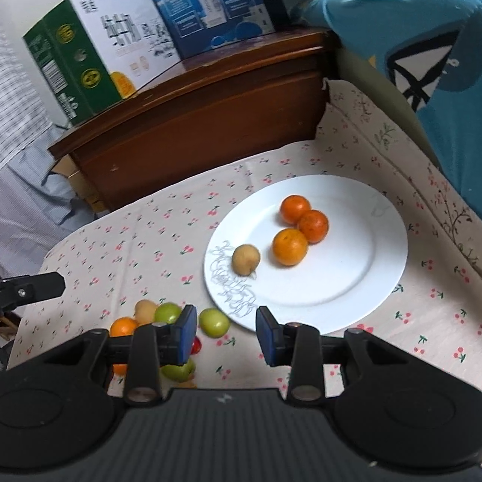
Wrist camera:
| the green fruit located at [213, 323] grasp width | 3 centimeters. |
| the green fruit located at [213, 323] distance to camera | 24 centimeters. |
| the large orange located at [288, 246] physical width | 3 centimeters. |
| the green fruit located at [213, 323] ↔ the white plate located at [347, 274] distance | 13 centimeters. |
